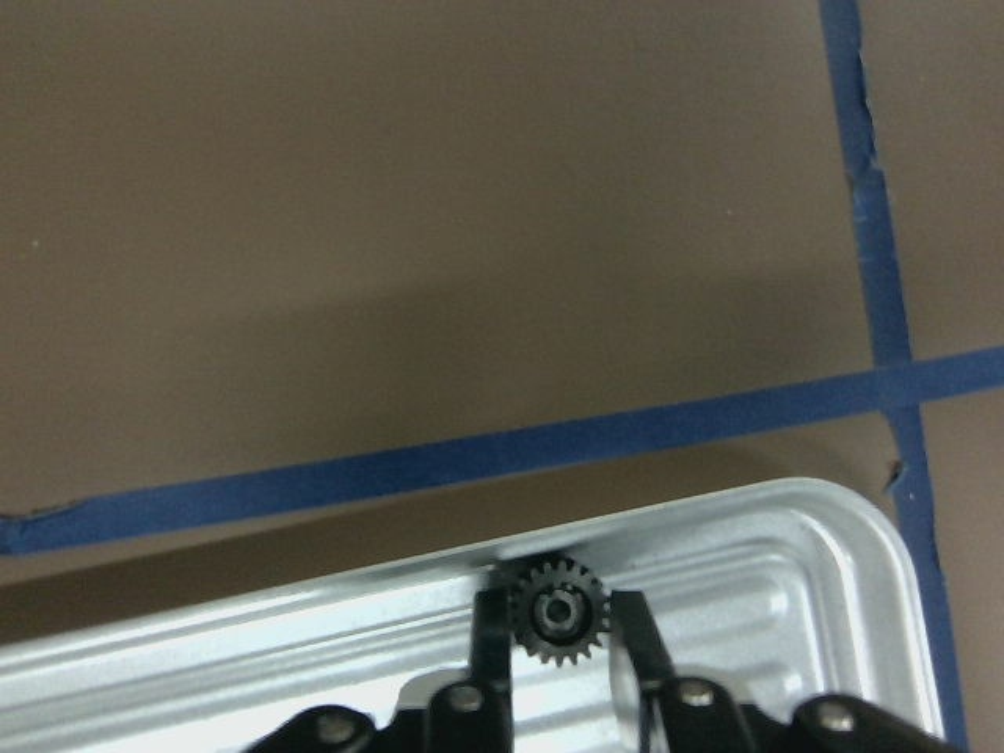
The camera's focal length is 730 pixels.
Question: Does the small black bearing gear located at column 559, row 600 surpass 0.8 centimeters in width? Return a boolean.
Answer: true

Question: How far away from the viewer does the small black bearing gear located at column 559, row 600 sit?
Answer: 15 centimeters

